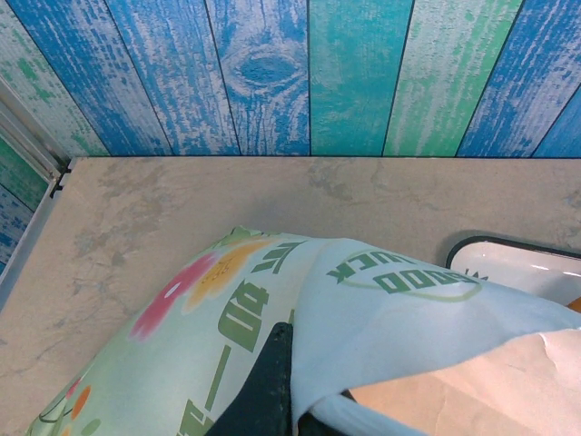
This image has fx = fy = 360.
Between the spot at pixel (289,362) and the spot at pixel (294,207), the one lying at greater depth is the spot at pixel (294,207).
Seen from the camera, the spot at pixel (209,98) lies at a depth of 41 cm.
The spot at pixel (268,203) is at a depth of 42 cm.
